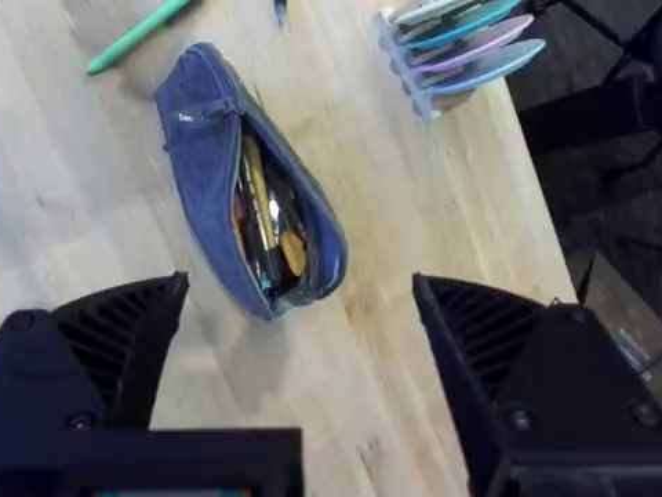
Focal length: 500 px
what depth is point (603, 26) at
Report lengths in metres. A rough figure will do. Format: JSON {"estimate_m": 1.69}
In this image, is point (419, 78) over 1 m away from the camera? Format: JSON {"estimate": false}
How far is point (268, 249) from where the picture was taken (metres)? A rough figure will do. Format: JSON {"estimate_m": 0.44}
What is the distance between the camera and point (495, 316) (metres)? A rough figure will do. Format: JSON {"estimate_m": 0.15}
